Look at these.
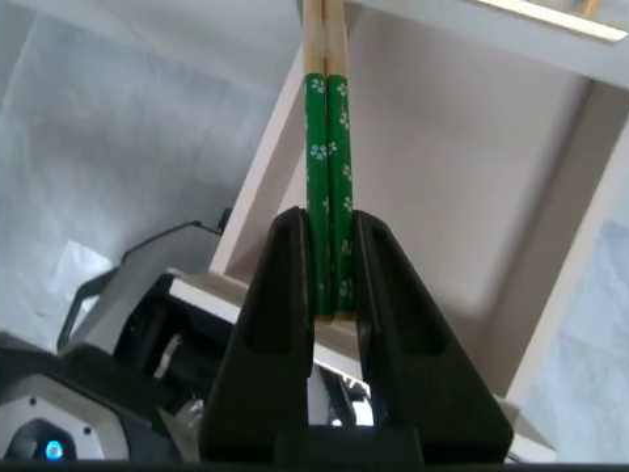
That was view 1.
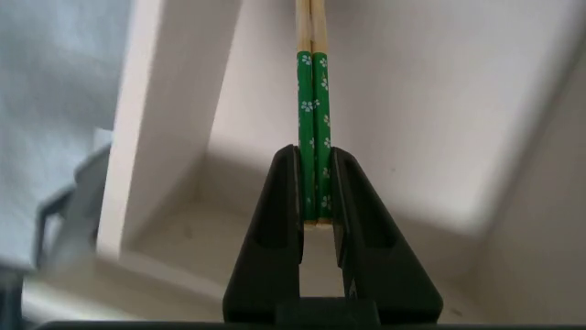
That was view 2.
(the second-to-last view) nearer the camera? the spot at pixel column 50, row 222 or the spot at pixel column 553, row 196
spot at pixel column 553, row 196
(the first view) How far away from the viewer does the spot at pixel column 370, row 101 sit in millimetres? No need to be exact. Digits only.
620
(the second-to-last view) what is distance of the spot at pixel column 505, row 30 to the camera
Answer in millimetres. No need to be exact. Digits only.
399
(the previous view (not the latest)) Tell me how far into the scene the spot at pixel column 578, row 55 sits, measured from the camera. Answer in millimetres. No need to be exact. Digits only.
398
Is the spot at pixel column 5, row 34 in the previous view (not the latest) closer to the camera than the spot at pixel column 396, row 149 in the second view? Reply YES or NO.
NO
